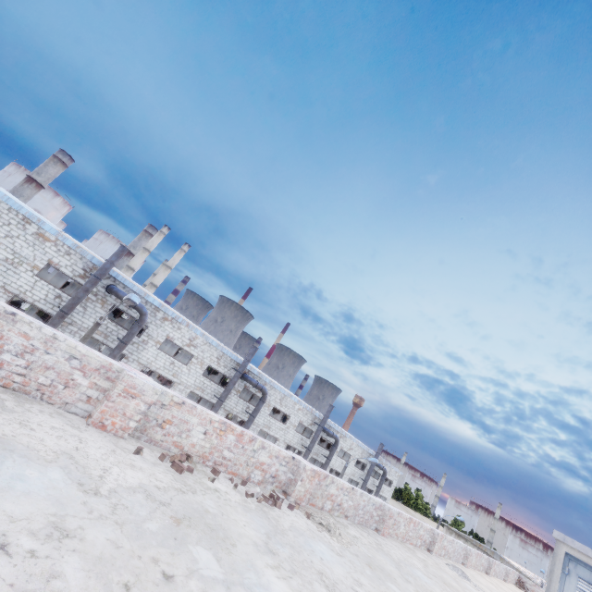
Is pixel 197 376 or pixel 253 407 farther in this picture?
pixel 253 407

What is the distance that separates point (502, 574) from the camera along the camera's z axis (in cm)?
1850

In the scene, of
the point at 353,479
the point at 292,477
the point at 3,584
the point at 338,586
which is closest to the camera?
the point at 3,584

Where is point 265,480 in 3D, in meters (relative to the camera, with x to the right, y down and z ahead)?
(-0.63, 3.89, 6.24)

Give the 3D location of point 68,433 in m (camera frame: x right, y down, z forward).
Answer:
(-2.71, 1.64, 3.53)

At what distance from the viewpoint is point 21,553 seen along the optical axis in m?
1.83

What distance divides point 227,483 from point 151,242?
83.6m

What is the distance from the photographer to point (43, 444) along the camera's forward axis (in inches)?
119

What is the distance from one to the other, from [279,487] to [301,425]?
134 ft

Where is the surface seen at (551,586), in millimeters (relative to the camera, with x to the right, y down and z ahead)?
(4411, 5018, 5105)

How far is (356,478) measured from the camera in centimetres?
4069

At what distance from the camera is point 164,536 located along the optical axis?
2803mm

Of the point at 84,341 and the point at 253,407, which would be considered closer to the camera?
the point at 84,341

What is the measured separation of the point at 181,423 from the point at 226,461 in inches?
51.0

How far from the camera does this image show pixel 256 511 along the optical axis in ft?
15.6

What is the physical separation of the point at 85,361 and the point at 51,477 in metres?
1.79

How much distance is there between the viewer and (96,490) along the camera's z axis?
2.84 metres

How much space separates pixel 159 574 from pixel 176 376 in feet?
78.7

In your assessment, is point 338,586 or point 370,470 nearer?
point 338,586

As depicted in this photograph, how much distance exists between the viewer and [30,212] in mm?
17797

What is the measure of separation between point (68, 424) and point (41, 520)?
1.90 metres

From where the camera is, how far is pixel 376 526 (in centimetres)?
903

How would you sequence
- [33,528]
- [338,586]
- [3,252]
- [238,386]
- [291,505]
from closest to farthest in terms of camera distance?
[33,528], [338,586], [291,505], [3,252], [238,386]
